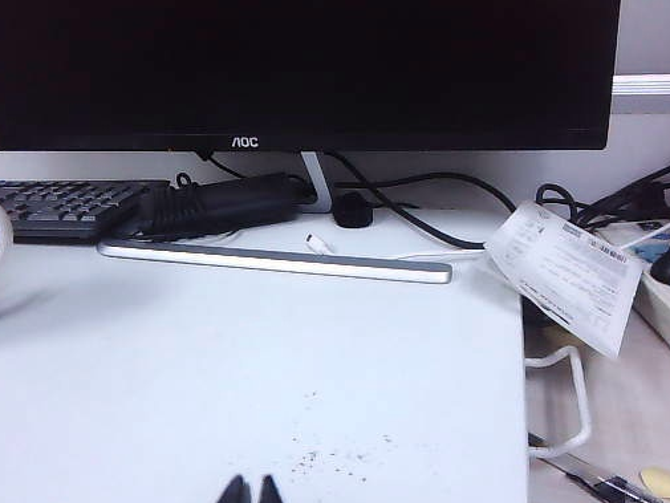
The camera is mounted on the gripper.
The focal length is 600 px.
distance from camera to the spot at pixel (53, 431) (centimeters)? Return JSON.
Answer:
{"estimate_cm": 31.7}
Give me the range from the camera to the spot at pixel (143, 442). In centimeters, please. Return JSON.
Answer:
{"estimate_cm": 30.7}
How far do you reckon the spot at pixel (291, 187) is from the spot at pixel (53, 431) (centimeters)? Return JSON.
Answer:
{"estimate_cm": 32.1}
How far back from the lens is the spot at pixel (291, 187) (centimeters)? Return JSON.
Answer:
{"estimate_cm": 57.5}
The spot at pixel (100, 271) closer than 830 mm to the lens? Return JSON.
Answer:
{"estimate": true}
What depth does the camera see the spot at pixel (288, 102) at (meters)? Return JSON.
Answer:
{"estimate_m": 0.479}
